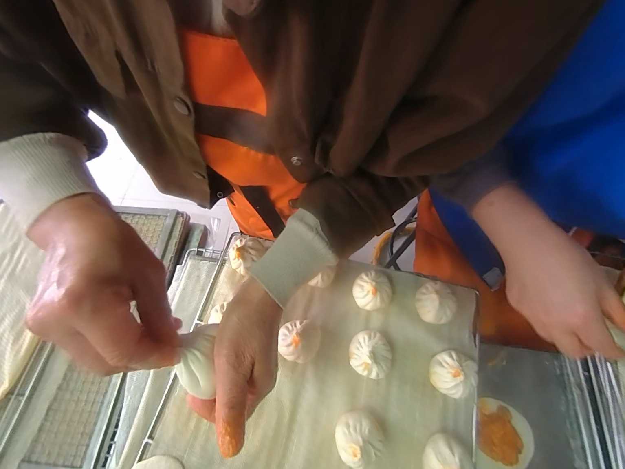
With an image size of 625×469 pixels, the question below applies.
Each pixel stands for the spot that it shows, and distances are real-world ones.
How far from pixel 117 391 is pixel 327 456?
0.999 ft

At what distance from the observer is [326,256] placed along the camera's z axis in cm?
24.0

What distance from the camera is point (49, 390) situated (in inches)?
15.19

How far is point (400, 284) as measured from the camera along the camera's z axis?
0.407 meters

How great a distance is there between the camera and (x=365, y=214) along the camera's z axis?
0.242 m

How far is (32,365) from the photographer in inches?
15.40

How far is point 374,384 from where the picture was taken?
1.150ft

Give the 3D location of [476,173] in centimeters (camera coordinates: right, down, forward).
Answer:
(18.2, -6.8, 30.1)

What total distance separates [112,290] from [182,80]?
0.471 ft

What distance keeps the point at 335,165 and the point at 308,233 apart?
0.206 feet

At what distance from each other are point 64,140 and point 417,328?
43.3 centimetres

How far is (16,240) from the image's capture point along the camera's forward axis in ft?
1.537

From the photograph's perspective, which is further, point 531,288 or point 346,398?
point 346,398

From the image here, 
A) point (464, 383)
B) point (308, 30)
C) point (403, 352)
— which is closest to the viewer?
point (308, 30)

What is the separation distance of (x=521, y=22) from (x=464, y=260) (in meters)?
0.442

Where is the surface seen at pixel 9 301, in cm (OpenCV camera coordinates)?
(-48.0, 10.6, 43.0)

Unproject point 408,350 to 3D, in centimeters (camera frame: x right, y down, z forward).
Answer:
(12.6, 15.3, 35.9)

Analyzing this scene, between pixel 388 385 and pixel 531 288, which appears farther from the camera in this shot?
pixel 388 385

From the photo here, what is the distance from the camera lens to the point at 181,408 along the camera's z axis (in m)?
0.347

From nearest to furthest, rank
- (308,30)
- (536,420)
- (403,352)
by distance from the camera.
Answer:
(308,30), (403,352), (536,420)

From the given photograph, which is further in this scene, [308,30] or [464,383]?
[464,383]

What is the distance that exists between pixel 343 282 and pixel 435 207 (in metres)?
0.261

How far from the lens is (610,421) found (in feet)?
1.063
